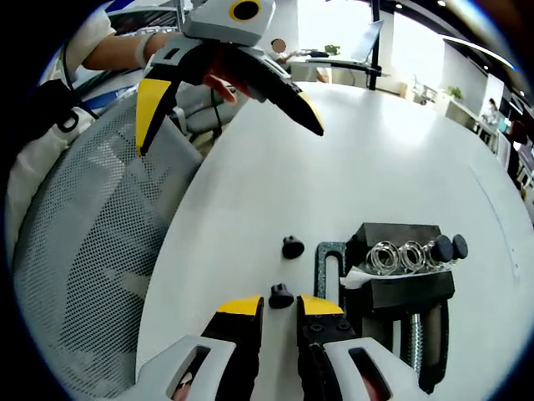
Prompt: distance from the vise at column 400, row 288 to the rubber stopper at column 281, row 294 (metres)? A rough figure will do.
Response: 0.08

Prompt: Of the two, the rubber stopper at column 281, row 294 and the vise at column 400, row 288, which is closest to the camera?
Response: vise

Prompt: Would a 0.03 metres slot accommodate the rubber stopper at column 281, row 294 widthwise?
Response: yes

